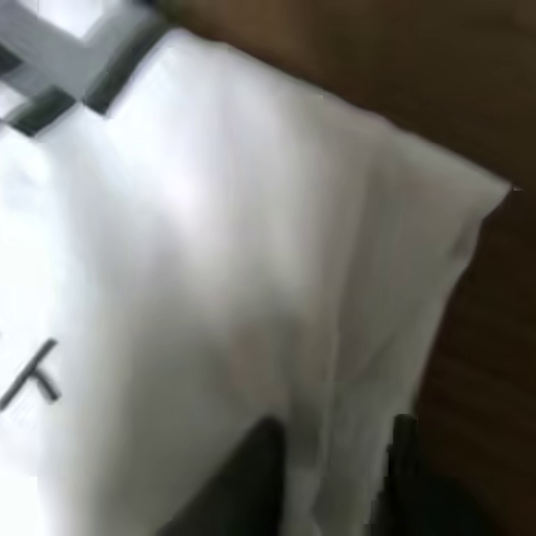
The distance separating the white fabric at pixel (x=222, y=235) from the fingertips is 5.5 centimeters.
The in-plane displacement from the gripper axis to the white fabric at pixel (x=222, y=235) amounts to 2.5 centimeters to the left and 2.6 centimeters up.
